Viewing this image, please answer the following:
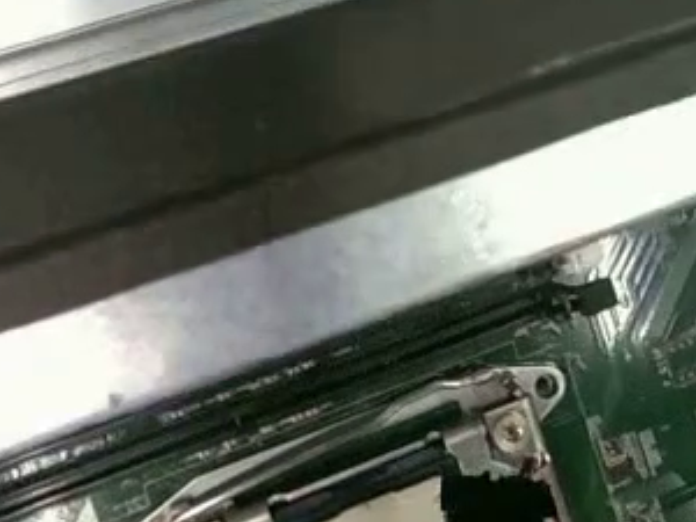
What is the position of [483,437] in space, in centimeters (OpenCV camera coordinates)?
(3.1, 3.9, 20.8)

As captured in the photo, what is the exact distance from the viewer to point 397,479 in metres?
0.206

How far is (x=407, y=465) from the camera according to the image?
0.207m

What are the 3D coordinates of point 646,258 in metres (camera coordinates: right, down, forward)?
(0.072, 0.000, 0.217)

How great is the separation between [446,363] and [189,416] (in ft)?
0.188

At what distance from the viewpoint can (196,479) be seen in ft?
0.678

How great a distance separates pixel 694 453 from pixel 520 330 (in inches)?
2.15

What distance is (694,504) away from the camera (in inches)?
8.79

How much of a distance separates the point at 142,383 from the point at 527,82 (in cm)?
2.9

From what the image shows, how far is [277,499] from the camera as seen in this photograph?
20.5 cm

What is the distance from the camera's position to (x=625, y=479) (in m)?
0.220

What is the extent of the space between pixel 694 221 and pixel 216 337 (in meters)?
0.188

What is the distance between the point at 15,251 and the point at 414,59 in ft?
0.082

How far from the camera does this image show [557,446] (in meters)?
0.217

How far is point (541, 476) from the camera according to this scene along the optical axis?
211mm

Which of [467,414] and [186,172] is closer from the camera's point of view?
[186,172]

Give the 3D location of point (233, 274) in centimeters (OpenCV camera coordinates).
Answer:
(-0.7, 0.1, 5.4)

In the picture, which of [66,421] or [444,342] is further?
[444,342]

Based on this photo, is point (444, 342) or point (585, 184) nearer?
point (585, 184)

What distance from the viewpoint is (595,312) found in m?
0.197
